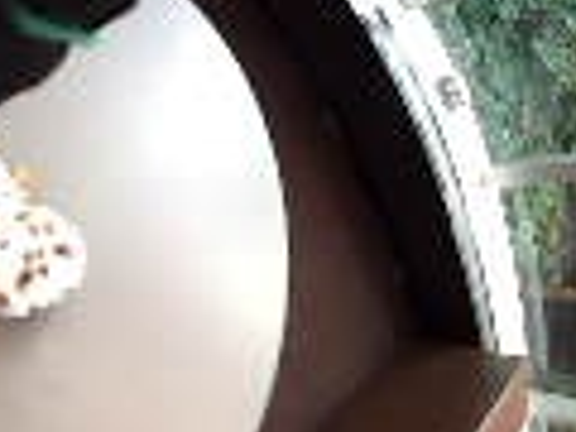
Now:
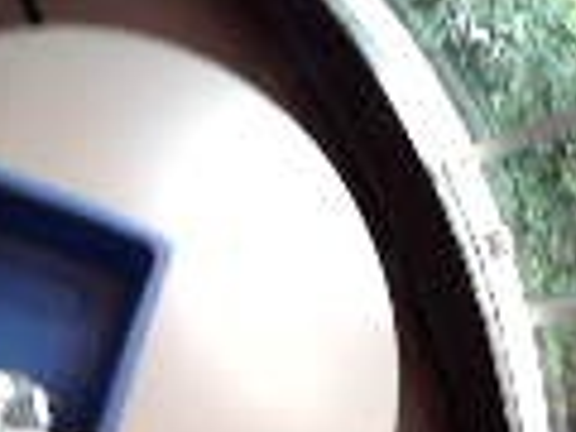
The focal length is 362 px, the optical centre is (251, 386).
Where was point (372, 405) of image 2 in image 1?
[245, 272]
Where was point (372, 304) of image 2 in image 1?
[234, 137]
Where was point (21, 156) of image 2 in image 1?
out of view
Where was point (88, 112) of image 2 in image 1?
out of view
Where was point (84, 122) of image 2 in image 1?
out of view
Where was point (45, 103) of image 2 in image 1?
out of view
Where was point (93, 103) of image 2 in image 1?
out of view
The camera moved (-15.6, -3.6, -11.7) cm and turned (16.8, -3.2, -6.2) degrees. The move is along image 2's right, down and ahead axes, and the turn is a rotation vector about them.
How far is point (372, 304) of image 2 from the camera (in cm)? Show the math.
Same point in image 1: (234, 137)
Lens distortion: too large to triangulate
Depth ≈ 52.7 cm
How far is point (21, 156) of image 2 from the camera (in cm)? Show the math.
Same point in image 1: out of view, so can't triangulate
Depth ≈ 31.1 cm
